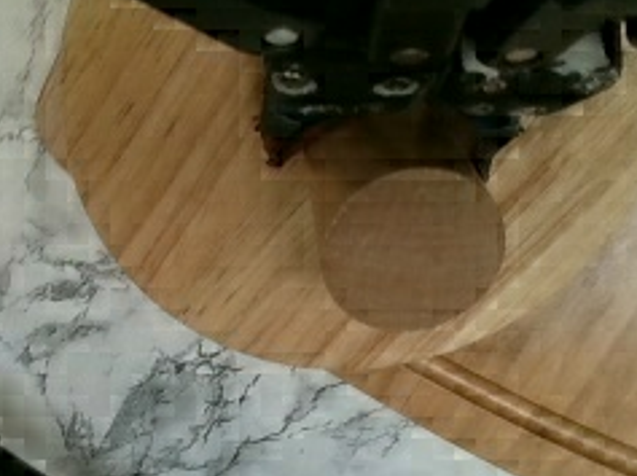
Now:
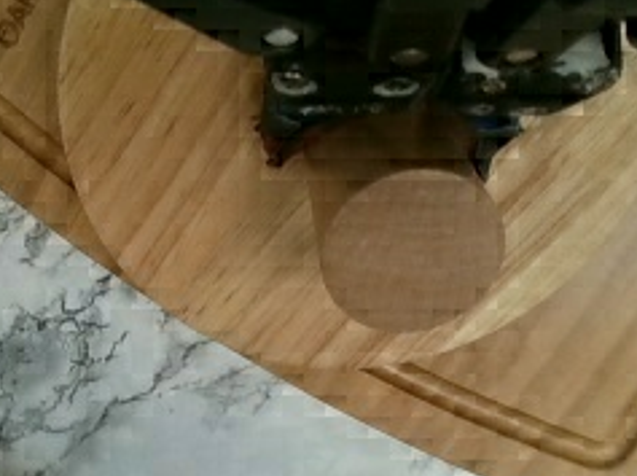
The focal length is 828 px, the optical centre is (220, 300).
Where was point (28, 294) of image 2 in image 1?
[168, 339]
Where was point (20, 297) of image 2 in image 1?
[160, 341]
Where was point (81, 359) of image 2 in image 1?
[216, 400]
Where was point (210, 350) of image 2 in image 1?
[340, 394]
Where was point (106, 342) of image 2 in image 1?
[239, 385]
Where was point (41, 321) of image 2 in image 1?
[179, 364]
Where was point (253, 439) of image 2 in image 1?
out of view
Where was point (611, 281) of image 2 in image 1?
out of view
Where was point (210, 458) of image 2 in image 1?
out of view
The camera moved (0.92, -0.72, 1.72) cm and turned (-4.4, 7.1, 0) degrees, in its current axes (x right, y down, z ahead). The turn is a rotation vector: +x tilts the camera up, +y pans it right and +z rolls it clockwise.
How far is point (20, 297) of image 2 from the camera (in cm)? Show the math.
Same point in image 1: (160, 341)
Lens distortion: small
Corrected for the turn = (160, 341) rotated by (4.4, -7.1, 0) degrees = (55, 277)
Parallax in x = 55 - 20 = 35 px
Pixels from centre = 55 - 220 = -165 px
Depth = (focal length * move right - pixels from centre * move ahead) / parallax = (828 * 0.92 - (-165) * 1.72) / 35 = (761.76 - (-283.8)) / 35 = 1045.56 / 35 = 29.9 cm
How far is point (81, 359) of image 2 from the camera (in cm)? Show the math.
Same point in image 1: (216, 400)
Lens distortion: small
Corrected for the turn = (216, 400) rotated by (4.4, -7.1, 0) degrees = (113, 336)
Parallax in x = 113 - 81 = 32 px
Pixels from centre = 113 - 220 = -107 px
Depth = (focal length * move right - pixels from centre * move ahead) / parallax = (828 * 0.92 - (-107) * 1.72) / 32 = (761.76 - (-184.04)) / 32 = 945.8 / 32 = 29.6 cm
